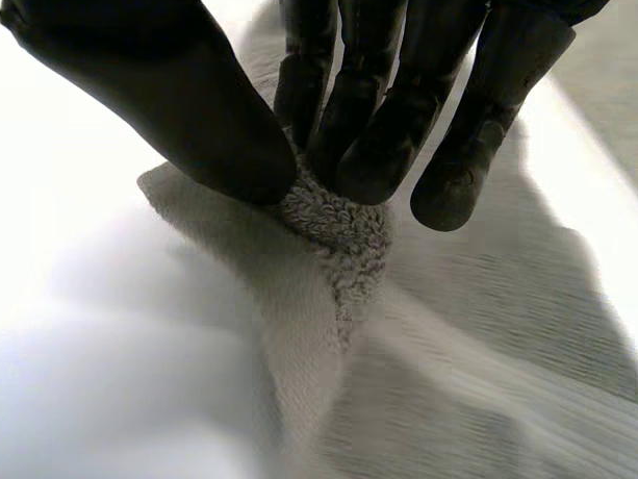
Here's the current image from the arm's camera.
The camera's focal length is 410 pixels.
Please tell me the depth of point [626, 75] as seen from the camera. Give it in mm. 682 millimetres.
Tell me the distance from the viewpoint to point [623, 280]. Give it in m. 0.421 metres.
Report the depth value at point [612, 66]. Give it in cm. 70.4 centimetres.
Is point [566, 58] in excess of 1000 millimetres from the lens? No.
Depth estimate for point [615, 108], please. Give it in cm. 68.8 centimetres.
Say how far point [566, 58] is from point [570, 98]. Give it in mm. 88 millimetres.
